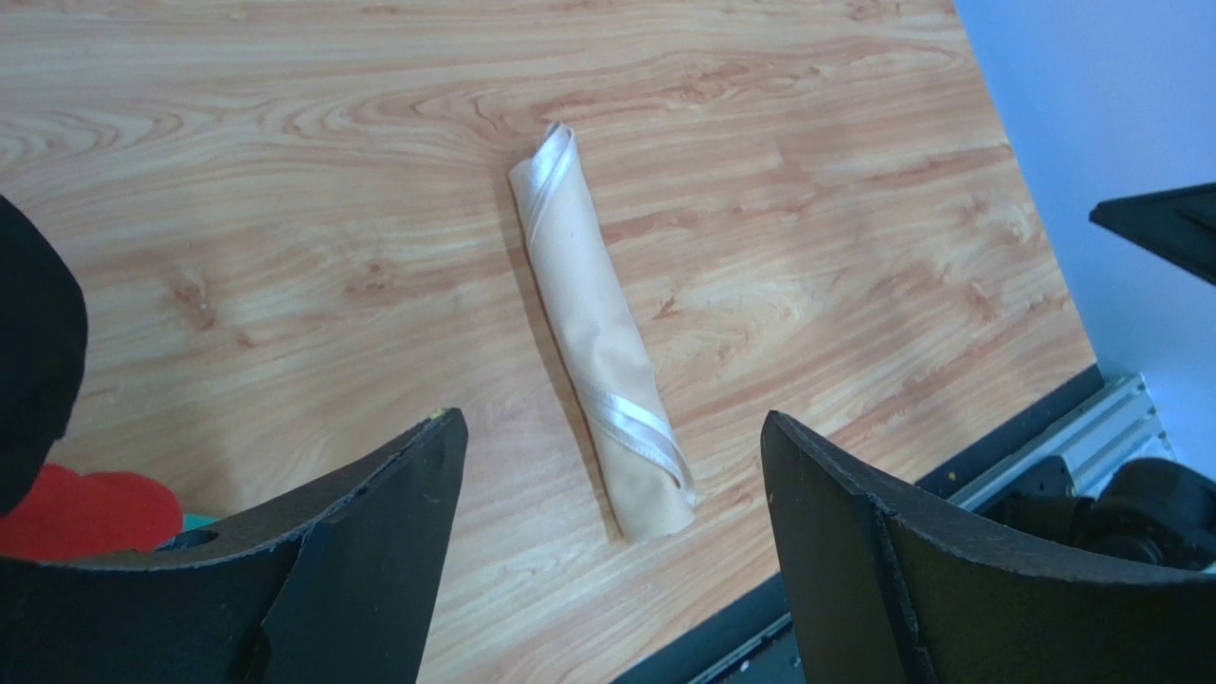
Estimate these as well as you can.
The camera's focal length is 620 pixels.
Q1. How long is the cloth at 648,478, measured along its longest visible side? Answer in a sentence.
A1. It's about 24.3 centimeters long.

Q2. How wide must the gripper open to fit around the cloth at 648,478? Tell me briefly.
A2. Something like 5.0 centimeters.

